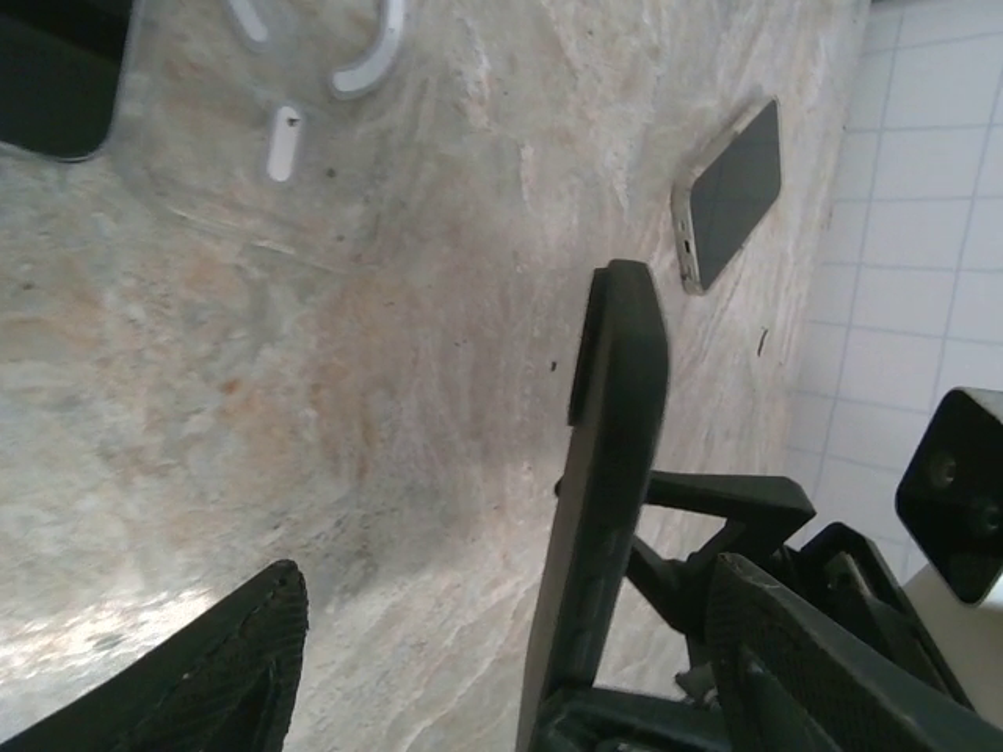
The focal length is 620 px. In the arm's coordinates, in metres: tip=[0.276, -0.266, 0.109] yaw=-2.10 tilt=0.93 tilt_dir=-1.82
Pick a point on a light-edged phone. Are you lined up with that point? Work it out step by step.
Light-edged phone: pixel (729, 195)
Going straight down, the gripper lands at: (195, 448)
Gap right in the image ~ 0.328 m
Gap up in the image ~ 0.068 m
Image right, in the arm's axes = (cos(yaw), sin(yaw)) = (cos(-2.10), sin(-2.10)) = (-0.505, -0.863)
Image up, in the arm's axes = (-sin(yaw), cos(yaw)) = (0.863, -0.505)
Move = gap right * image right + gap up * image up = 0.328 * (-0.505, -0.863) + 0.068 * (0.863, -0.505) = (-0.107, -0.317) m
Goal = tip + move = (0.276, -0.266) + (-0.107, -0.317) = (0.169, -0.583) m
Distance to move = sqrt((-0.107)**2 + (-0.317)**2) = 0.335 m
Lined up (within 0.02 m)? 0.335 >= 0.02, so no
